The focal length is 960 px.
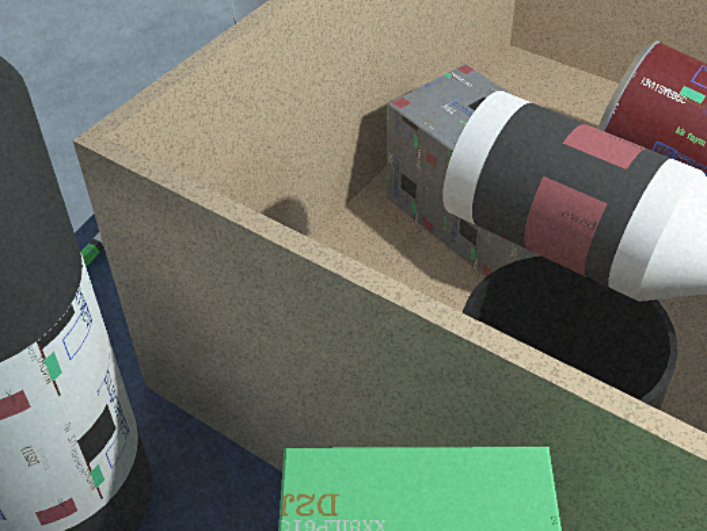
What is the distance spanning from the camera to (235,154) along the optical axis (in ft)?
1.59

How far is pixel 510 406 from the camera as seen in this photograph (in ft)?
1.08

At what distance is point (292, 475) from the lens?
0.835 ft

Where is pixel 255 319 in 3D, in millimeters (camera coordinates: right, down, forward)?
(-41, 23, 399)

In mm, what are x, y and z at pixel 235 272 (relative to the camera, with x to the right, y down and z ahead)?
(-47, 3, 384)

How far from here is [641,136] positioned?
536mm

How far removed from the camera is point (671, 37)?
647mm

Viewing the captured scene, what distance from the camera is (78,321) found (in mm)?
362

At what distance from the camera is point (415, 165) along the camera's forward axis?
567mm

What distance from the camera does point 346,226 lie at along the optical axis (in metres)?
0.60

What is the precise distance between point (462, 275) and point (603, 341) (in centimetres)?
12.3

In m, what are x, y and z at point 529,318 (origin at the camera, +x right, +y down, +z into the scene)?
(0.086, 0.026, 0.466)

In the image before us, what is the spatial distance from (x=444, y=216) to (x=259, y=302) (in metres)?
0.21

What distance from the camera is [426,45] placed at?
0.61 meters
